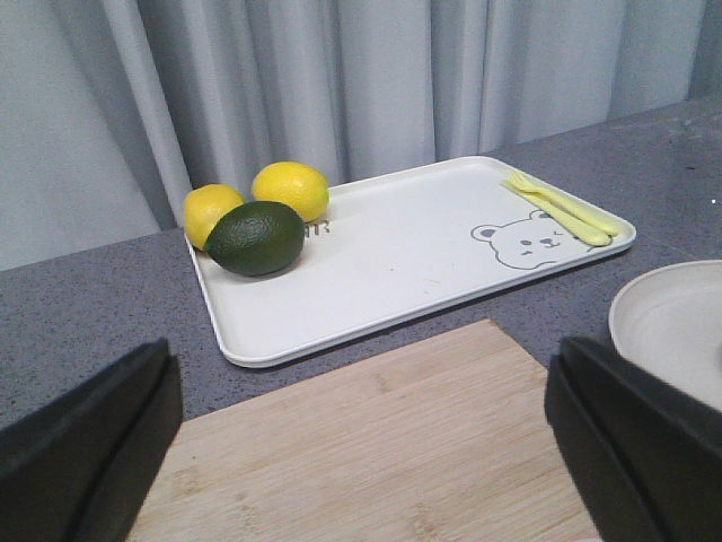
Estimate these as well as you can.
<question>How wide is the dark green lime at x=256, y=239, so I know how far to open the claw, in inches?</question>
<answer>about 2.9 in</answer>
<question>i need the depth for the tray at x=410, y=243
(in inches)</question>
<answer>about 20.8 in</answer>
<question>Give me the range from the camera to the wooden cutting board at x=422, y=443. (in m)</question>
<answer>about 0.304 m</answer>
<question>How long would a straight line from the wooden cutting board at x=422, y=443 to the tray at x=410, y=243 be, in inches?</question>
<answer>about 9.9 in</answer>
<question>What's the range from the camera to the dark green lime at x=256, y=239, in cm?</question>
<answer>about 46.1 cm</answer>
